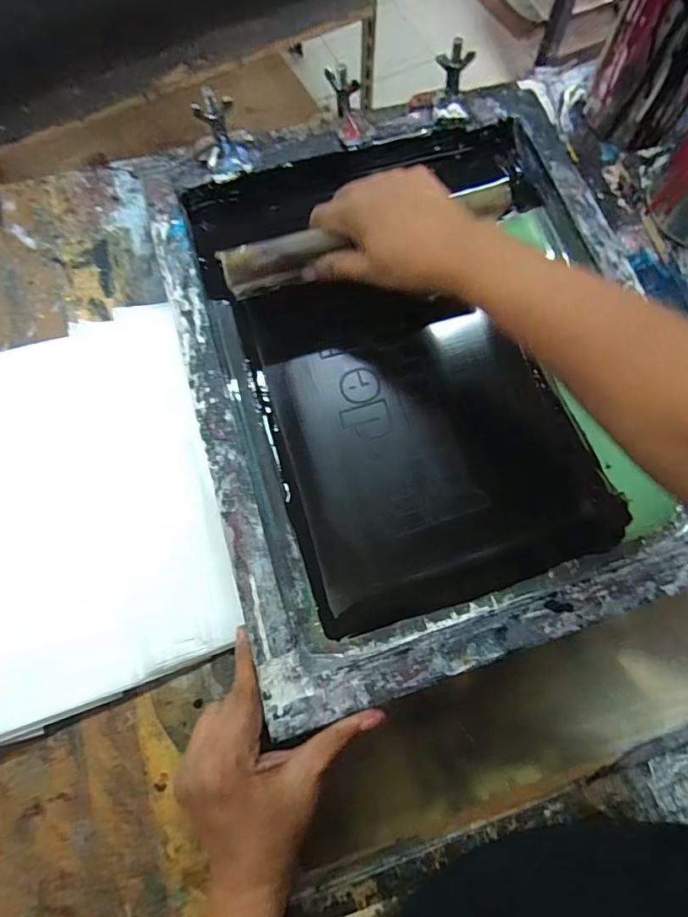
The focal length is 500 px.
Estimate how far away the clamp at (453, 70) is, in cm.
48.3
